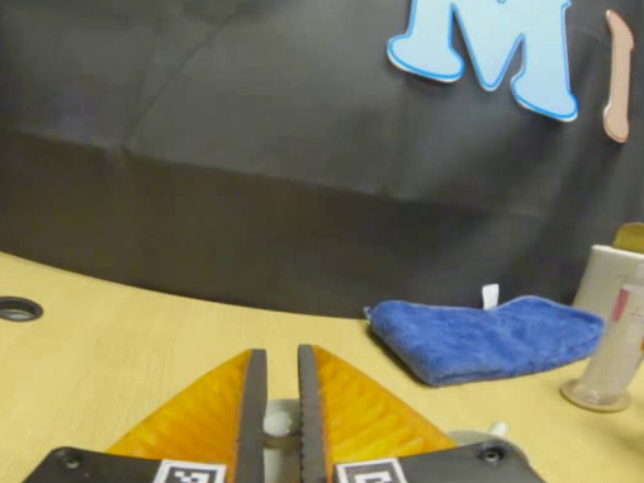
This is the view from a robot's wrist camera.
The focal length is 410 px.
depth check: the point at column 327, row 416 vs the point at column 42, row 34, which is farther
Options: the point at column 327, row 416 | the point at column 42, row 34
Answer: the point at column 42, row 34
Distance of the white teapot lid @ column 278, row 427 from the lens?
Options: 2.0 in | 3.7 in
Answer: 3.7 in
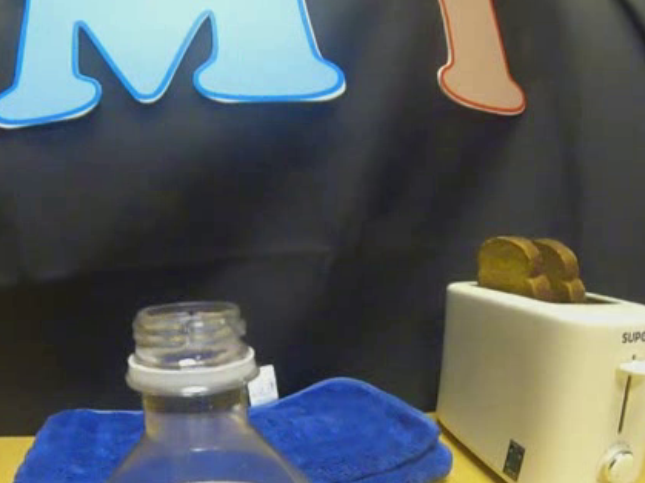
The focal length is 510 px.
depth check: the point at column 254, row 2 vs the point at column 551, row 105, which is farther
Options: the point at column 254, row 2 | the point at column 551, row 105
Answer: the point at column 551, row 105
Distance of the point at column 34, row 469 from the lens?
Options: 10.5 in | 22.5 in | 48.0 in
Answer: 10.5 in
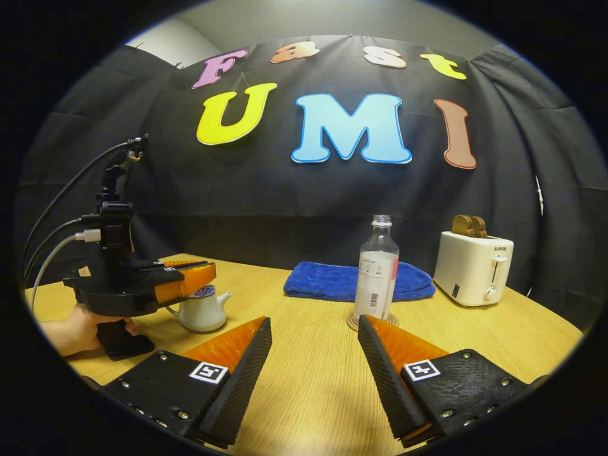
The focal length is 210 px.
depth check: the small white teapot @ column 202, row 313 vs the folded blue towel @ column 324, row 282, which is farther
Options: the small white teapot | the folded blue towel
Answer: the folded blue towel
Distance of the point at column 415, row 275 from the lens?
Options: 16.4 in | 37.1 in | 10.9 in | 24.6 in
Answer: 16.4 in
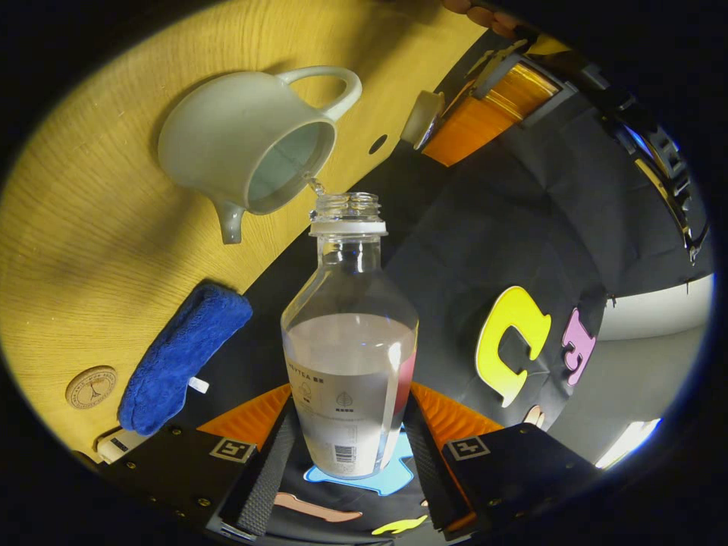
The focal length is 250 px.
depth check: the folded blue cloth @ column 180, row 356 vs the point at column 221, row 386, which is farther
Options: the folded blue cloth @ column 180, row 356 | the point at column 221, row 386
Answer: the point at column 221, row 386
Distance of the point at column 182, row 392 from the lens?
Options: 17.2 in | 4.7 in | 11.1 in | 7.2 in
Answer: 11.1 in
